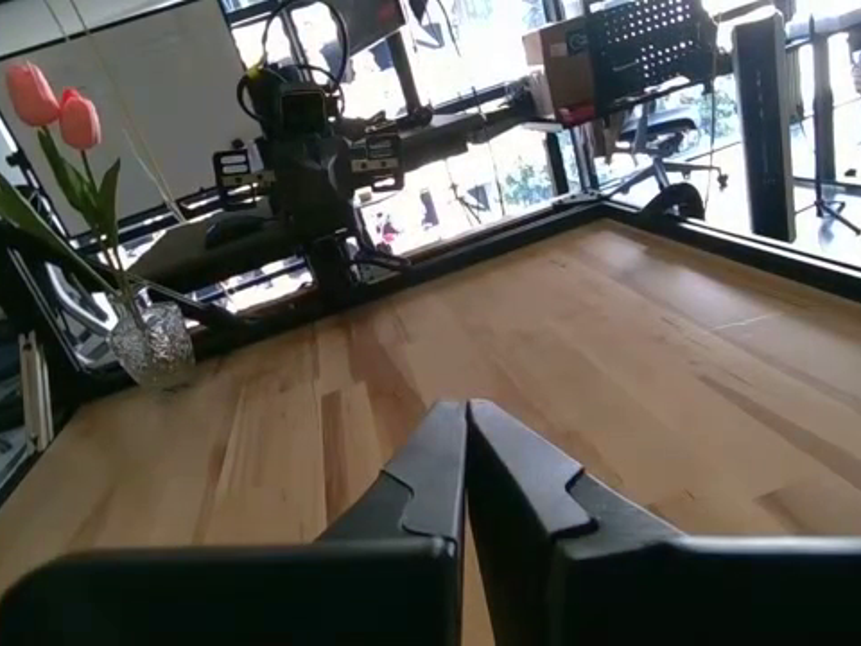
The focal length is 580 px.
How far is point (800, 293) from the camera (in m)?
0.457
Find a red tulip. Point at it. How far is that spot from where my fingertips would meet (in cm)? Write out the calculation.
Where the fingertips would meet: at (475, 422), depth ≈ 10.9 cm
Red tulip: at (78, 110), depth ≈ 48.3 cm
Forward = object depth − fingertip depth = 48.3 − 10.9 = 37.4 cm
Right of the fingertips ≈ -29.5 cm
Down from the fingertips ≈ -19.6 cm
Total distance = √(forward² + right² + down²) = √(37.4² + (-29.5)² + (-19.6)²) = 51.5 cm
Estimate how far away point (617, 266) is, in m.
0.618
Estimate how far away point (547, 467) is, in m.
0.076
